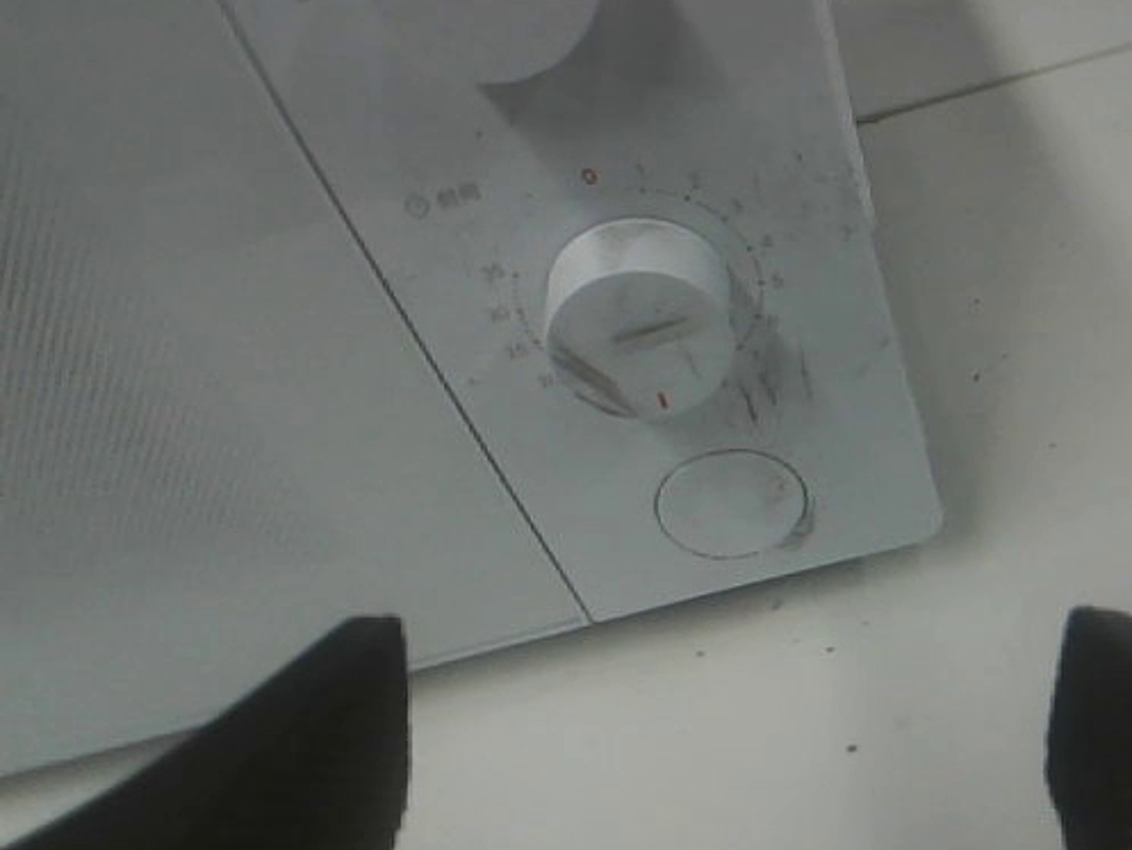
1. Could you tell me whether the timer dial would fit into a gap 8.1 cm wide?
Yep
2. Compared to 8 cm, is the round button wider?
Nope
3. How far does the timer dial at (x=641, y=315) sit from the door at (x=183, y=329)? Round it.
9 cm
